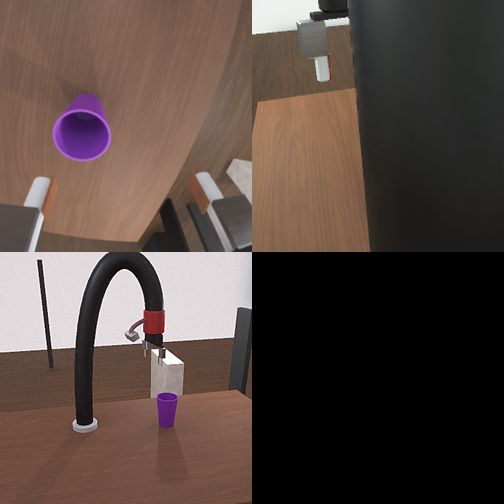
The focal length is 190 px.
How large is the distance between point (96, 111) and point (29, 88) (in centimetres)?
16.5

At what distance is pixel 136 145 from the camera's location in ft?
1.279

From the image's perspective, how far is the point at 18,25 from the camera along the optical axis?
0.851ft

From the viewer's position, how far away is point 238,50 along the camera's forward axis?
113.2 cm

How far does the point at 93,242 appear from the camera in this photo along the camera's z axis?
6.112 feet

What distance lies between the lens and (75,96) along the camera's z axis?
1.084 ft

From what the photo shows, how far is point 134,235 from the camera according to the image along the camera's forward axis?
539 millimetres

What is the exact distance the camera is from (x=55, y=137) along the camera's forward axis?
237 millimetres

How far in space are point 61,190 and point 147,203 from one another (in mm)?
226

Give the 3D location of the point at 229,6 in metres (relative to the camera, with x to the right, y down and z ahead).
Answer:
(0.207, -0.233, 0.285)

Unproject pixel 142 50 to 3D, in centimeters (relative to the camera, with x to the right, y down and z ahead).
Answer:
(3.0, -13.0, 31.0)

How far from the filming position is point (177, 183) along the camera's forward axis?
1.582 m

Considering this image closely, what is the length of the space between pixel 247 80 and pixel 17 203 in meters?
1.587

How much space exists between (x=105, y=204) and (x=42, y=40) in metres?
0.402

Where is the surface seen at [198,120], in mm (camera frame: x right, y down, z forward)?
(154, -11, 383)

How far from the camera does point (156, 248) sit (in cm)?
170.1
